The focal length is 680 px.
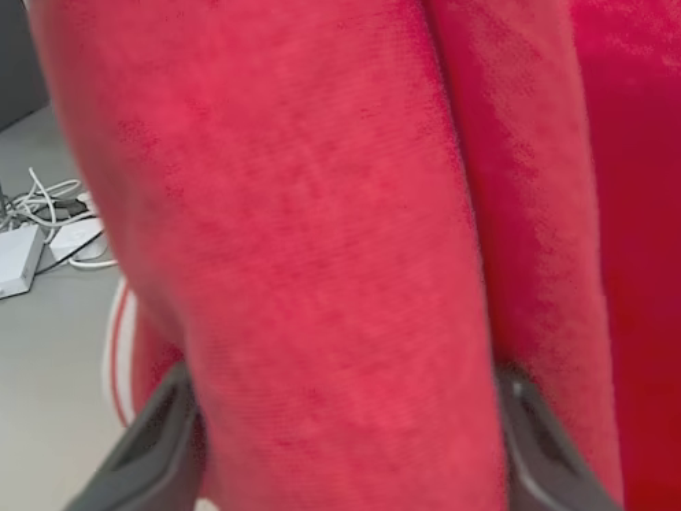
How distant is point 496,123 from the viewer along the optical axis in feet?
0.299

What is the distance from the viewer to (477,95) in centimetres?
9.0

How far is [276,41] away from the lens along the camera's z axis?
3.09 inches

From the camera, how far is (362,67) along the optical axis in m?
0.082

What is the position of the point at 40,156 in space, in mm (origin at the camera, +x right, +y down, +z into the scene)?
(-777, -251, 1782)

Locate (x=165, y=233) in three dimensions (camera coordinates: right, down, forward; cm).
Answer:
(-2.1, -0.2, 8.1)

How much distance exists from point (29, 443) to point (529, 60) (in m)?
0.901

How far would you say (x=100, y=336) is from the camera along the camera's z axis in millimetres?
1015

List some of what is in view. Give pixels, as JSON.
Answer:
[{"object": "hanging red fabric", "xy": [332, 267]}]

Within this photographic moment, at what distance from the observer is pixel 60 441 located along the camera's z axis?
83.1 centimetres

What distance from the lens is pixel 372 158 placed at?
8.3cm

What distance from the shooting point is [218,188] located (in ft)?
0.259
